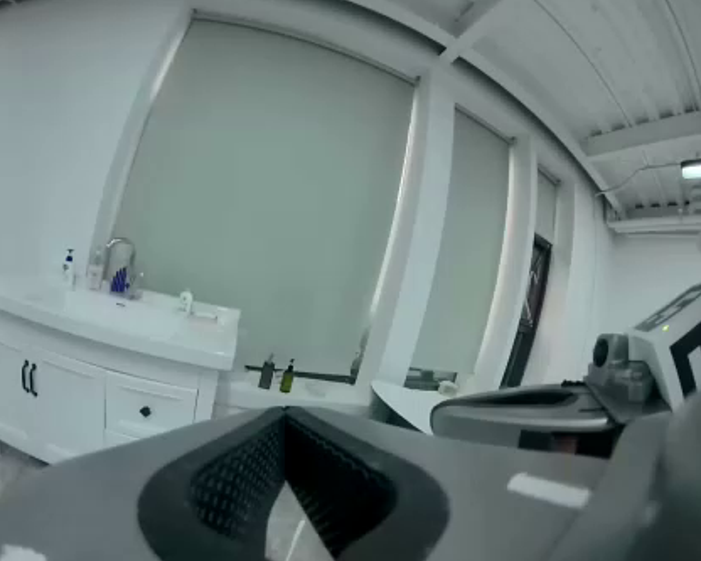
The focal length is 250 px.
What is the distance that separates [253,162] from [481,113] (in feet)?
6.11

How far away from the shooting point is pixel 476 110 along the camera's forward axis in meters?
1.83

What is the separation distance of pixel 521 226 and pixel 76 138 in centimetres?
298.2

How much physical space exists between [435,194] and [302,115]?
2.974 feet

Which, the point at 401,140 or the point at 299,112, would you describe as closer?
the point at 299,112

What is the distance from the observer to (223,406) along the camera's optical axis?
1095 millimetres

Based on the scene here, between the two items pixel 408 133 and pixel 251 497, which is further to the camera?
pixel 408 133

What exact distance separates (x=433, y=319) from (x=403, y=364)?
0.44m

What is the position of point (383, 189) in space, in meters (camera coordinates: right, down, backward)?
(0.215, -0.564, -1.574)

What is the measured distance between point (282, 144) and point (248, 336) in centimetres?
109.1

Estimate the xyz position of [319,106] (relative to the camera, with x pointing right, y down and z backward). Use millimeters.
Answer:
(-144, -1047, -1371)

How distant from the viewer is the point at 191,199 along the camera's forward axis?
1.10m

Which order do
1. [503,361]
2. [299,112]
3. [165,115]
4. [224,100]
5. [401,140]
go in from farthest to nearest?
[503,361]
[401,140]
[299,112]
[224,100]
[165,115]

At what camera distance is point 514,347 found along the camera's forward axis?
7.296ft

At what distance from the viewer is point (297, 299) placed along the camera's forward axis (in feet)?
4.54

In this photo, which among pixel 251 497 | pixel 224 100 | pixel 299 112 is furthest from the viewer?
pixel 299 112

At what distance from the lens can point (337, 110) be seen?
1.42 meters

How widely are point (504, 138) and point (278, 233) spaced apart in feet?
7.10

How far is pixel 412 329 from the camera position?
148.3 centimetres

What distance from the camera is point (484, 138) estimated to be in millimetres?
1929

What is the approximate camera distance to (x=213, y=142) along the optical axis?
1.13m

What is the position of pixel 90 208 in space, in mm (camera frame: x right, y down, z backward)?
(-1160, -357, -764)
